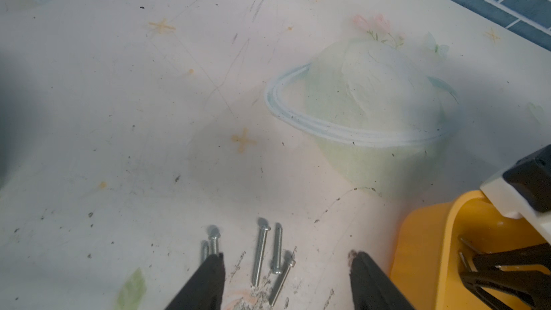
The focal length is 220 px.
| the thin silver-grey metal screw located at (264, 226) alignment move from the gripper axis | Left 0.019 m; down 0.068 m |
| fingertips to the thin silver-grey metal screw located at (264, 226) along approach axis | 0.074 m |
